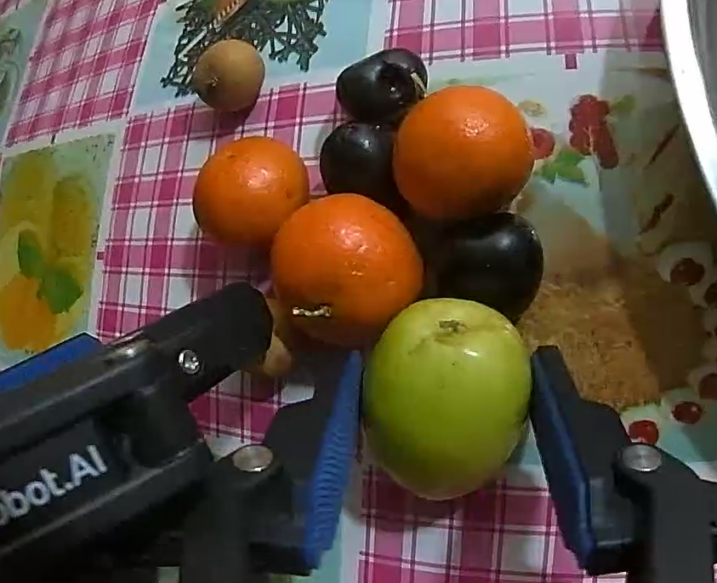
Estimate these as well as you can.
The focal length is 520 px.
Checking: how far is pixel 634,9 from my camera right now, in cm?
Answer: ~12.8 cm
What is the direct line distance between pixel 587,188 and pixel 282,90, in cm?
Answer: ~11.1 cm
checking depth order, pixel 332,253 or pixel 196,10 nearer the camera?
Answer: pixel 332,253
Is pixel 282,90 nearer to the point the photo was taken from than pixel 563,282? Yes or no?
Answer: no
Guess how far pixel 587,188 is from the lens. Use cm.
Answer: ~13.2 cm
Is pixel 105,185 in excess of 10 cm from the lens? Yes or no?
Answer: yes
